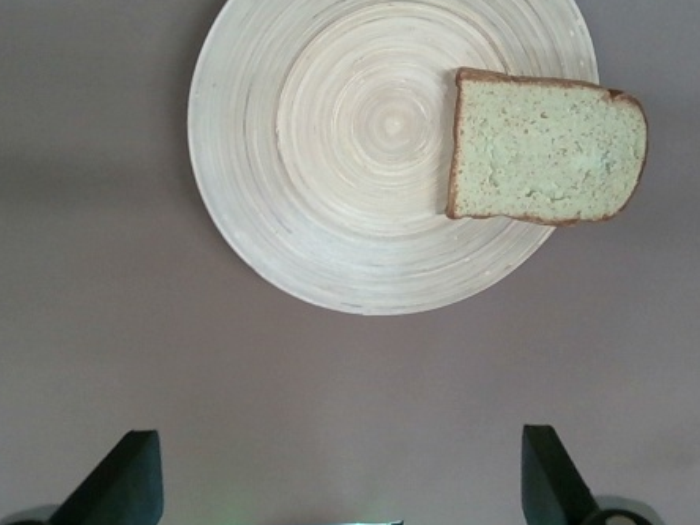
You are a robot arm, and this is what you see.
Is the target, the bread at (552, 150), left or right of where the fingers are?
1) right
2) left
1
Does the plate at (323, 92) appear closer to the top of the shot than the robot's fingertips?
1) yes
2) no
1
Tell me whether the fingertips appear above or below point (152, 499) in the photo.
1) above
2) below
1
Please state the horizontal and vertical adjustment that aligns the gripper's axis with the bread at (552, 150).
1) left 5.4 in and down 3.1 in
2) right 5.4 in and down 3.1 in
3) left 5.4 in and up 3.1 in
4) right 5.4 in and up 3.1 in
4
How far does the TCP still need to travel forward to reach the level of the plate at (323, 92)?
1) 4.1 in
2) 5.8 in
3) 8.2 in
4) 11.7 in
4
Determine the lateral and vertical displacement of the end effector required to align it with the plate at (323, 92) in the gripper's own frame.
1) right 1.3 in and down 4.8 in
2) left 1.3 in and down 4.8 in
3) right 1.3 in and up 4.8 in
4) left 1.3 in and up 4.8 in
4
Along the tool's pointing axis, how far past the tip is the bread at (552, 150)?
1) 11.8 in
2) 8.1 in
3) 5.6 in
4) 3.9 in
1
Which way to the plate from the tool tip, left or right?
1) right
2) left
2
